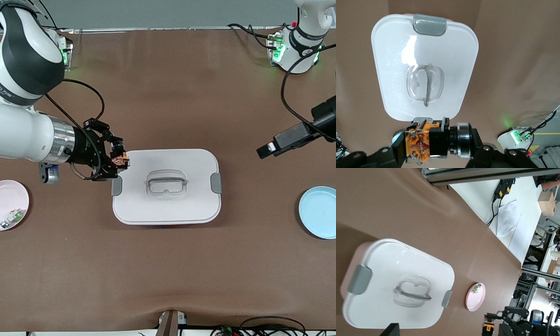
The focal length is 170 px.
Looking through the camera, the box at (375, 306) is about 41.8cm away.
Compared with the jaws, the box at (375, 306) is off to the left.
